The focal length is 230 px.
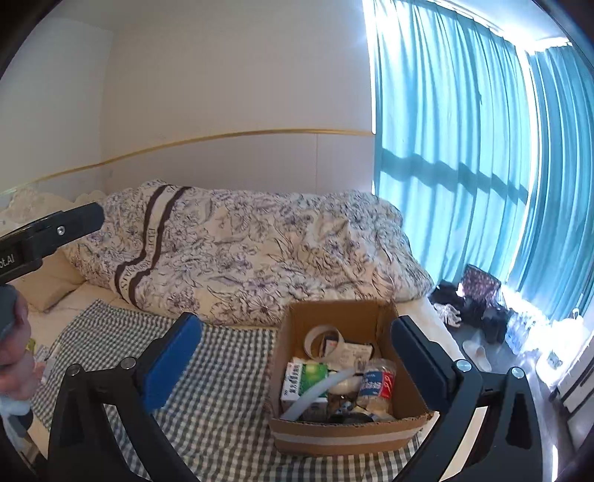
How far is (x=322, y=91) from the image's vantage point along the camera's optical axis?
1058mm

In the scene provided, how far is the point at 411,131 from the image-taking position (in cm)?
115.9

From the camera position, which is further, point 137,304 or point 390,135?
point 390,135

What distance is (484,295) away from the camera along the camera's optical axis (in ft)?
4.379

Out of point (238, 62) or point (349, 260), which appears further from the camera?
point (238, 62)

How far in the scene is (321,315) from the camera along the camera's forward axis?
463 millimetres

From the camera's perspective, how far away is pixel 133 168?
1269 millimetres

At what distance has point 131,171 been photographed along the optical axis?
1.276m

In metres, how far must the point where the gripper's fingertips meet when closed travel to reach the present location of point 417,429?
0.272

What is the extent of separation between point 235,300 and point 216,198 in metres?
0.520

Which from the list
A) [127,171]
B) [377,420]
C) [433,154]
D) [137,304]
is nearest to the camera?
[377,420]

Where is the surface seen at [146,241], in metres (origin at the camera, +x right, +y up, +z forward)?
(-0.655, 0.032, 0.843)

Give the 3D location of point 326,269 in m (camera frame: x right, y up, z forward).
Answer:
(0.084, -0.059, 0.656)

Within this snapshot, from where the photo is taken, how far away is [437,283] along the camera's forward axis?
1.544 m

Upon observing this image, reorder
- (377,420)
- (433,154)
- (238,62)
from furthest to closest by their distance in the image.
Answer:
(433,154), (238,62), (377,420)

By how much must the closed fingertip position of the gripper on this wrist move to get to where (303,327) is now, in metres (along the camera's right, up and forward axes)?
(0.013, -0.134, 0.350)

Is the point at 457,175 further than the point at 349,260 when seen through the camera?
Yes

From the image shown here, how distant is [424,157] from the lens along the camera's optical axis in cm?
120.6

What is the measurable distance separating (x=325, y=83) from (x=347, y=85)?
12.4 centimetres

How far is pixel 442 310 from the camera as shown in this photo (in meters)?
1.346

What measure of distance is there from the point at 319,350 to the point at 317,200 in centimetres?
61.5

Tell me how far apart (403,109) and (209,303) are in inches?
56.44

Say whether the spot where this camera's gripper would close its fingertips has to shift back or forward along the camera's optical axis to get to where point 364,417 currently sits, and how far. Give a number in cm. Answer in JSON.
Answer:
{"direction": "forward", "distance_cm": 17.0}

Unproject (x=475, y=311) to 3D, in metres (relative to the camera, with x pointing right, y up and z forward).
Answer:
(1.266, -0.444, 1.214)

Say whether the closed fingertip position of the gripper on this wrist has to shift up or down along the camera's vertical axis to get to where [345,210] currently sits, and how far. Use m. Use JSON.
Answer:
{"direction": "up", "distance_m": 0.171}

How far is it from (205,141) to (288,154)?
1.702 feet

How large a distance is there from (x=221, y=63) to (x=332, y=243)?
1.297 m
